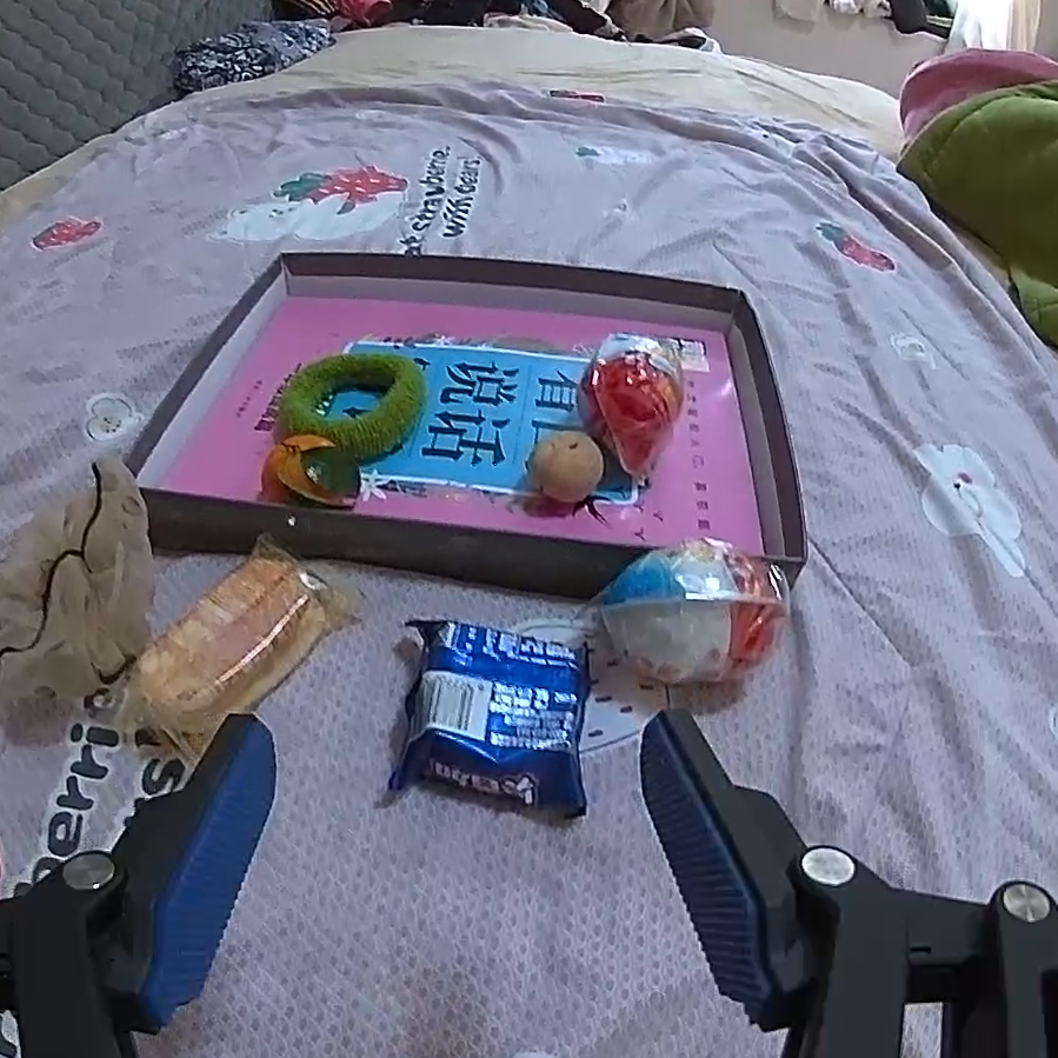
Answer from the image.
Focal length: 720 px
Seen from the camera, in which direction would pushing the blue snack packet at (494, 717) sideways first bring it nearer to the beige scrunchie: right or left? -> left
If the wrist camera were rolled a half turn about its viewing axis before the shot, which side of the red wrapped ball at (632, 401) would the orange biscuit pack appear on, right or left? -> right
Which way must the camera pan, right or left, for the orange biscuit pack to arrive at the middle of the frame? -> left
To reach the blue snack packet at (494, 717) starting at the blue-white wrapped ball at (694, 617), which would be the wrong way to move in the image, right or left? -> right
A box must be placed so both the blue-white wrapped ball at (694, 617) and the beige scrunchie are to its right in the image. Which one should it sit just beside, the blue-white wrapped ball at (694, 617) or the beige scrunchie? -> the beige scrunchie
